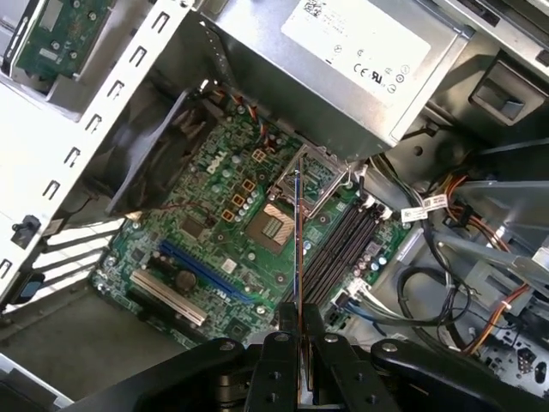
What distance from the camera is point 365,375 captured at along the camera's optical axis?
0.294 feet

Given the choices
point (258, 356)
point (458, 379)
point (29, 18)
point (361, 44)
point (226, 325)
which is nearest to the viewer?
point (458, 379)

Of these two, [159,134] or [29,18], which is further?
[29,18]

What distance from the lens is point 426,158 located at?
1.157 ft

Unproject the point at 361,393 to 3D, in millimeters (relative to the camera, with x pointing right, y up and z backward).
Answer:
(21, -44, -81)

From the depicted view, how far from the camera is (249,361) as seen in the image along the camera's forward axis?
108 mm

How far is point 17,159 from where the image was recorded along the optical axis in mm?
358

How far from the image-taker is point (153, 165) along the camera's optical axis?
0.230 m

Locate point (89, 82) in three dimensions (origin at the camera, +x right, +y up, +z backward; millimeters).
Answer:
(-192, 131, -348)

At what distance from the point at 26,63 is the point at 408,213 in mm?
362

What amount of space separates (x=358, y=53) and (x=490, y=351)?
34.4cm

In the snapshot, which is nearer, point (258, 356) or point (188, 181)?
point (258, 356)

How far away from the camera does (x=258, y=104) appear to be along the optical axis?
0.340 m

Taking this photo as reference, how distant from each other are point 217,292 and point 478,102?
28.0 centimetres

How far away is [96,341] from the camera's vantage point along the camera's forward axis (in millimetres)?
295

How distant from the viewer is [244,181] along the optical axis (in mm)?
343

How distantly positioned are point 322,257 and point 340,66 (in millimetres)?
197
